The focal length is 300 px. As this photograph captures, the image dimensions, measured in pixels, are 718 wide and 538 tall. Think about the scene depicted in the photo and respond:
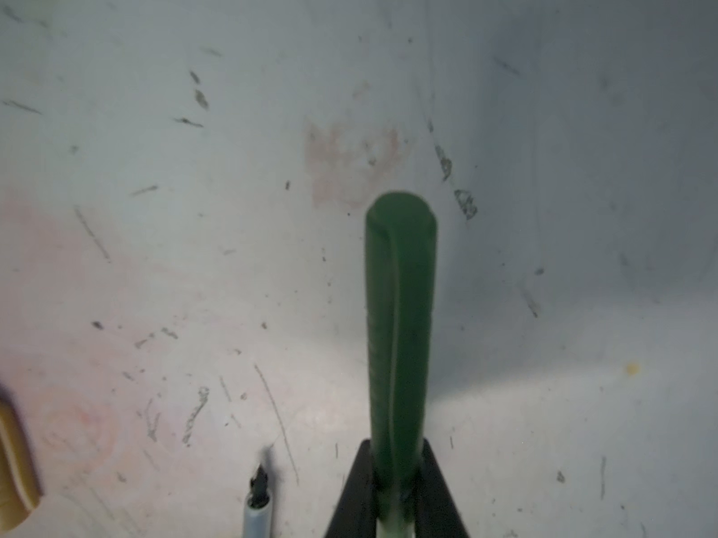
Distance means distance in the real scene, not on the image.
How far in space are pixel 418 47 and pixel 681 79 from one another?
0.222 ft

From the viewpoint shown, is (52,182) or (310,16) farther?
(52,182)

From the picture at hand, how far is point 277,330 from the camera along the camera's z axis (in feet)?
0.35

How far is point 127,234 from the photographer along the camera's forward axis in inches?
4.22

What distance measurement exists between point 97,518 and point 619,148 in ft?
0.78

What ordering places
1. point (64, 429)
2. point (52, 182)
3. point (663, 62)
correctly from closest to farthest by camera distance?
point (663, 62) < point (52, 182) < point (64, 429)

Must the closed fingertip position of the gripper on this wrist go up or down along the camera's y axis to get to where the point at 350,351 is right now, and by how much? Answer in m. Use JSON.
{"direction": "up", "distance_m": 0.027}

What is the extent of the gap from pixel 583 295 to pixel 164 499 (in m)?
0.18

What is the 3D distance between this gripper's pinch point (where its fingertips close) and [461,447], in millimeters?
33

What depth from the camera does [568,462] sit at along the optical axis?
10.0cm

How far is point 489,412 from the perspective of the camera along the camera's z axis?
0.331ft

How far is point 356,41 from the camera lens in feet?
0.27

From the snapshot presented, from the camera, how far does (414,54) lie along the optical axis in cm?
8.1

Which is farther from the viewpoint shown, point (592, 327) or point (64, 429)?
point (64, 429)

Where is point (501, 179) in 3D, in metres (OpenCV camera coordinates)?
(0.041, -0.024, 0.084)

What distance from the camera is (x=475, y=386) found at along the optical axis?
0.10 m

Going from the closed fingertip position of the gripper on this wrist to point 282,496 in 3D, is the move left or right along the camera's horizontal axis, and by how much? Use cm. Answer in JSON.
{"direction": "left", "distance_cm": 4.0}

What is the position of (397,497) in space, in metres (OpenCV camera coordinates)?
(0.010, 0.056, 0.076)

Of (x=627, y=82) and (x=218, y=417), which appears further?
(x=218, y=417)

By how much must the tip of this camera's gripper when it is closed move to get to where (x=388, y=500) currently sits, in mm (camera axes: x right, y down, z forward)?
(-1, 3, -15)

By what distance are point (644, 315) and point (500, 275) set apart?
0.05 meters

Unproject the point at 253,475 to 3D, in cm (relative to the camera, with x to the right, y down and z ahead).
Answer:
(-4.2, 7.8, 12.4)

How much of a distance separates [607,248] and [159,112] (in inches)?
5.35

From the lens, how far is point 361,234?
0.309 ft

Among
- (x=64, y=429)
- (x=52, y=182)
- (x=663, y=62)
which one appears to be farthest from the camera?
(x=64, y=429)

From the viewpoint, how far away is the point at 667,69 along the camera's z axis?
7.1cm

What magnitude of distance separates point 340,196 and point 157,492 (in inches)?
5.51
